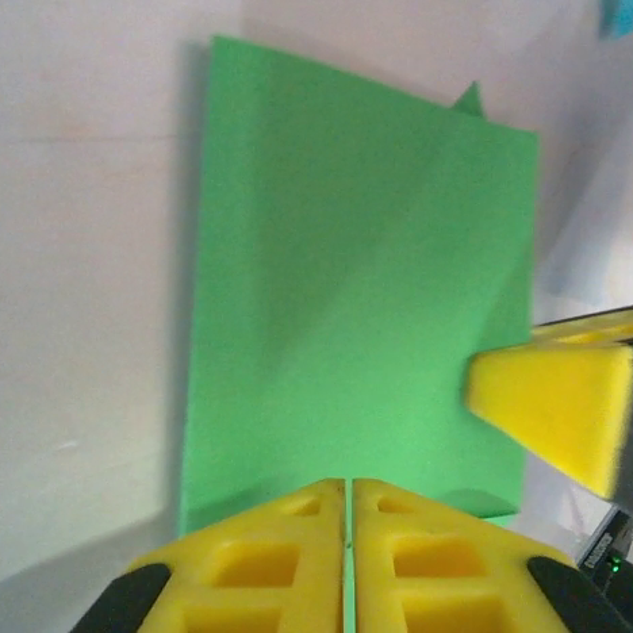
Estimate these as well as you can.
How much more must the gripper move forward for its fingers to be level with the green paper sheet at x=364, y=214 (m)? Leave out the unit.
0.031
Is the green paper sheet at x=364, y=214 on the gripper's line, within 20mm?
nope
